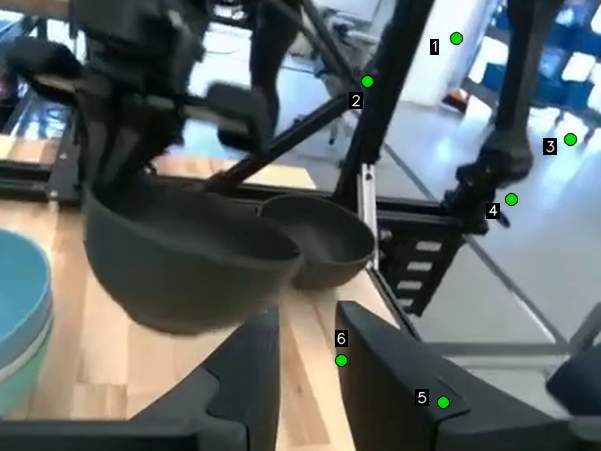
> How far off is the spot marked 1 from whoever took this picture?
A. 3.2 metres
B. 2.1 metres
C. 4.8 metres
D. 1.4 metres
C.
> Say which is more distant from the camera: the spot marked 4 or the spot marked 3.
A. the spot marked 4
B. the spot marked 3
B.
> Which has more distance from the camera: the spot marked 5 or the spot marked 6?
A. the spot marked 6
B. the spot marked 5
A.
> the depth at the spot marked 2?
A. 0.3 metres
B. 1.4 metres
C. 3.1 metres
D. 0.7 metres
D.
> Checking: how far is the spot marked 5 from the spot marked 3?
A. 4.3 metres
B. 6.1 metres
B.
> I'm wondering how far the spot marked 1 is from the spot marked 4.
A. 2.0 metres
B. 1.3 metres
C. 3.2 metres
A.
